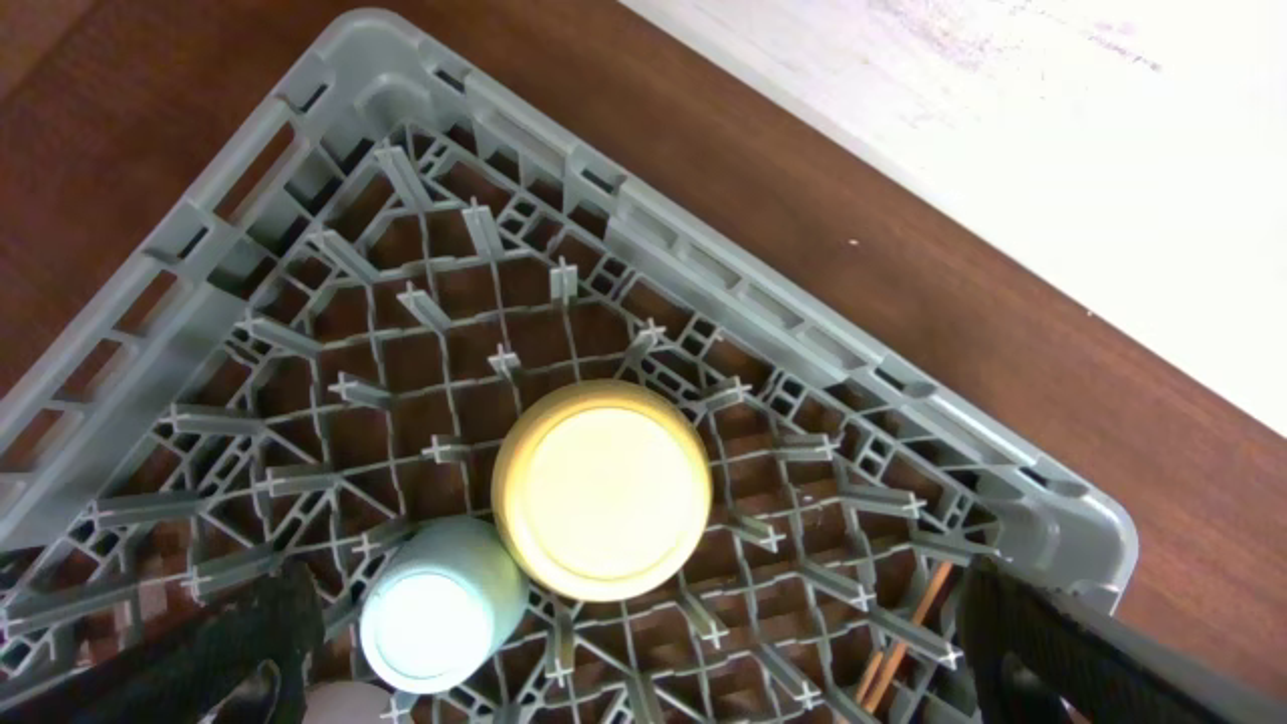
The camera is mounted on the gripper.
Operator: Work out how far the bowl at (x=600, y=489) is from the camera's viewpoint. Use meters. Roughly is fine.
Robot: ~0.31 meters
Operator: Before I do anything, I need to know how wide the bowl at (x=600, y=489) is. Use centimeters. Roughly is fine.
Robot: ~11 centimeters
